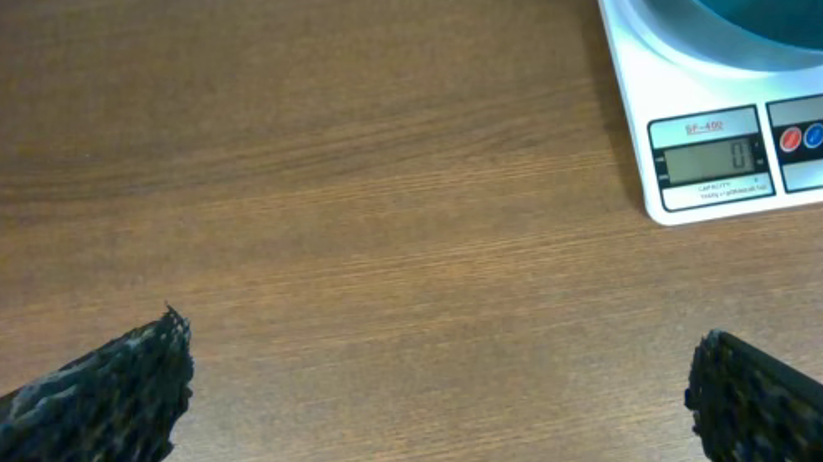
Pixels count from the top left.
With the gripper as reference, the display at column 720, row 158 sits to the right.
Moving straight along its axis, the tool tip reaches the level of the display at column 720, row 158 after twenty-two centimetres.
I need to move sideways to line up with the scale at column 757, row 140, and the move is eighteen centimetres right.
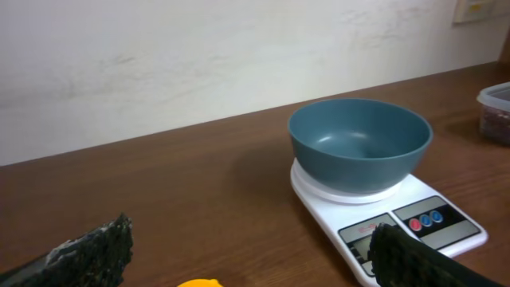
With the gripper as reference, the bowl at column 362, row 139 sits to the right.
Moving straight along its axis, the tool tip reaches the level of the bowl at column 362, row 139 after twenty-eight centimetres.
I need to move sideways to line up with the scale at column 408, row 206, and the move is eighteen centimetres right.
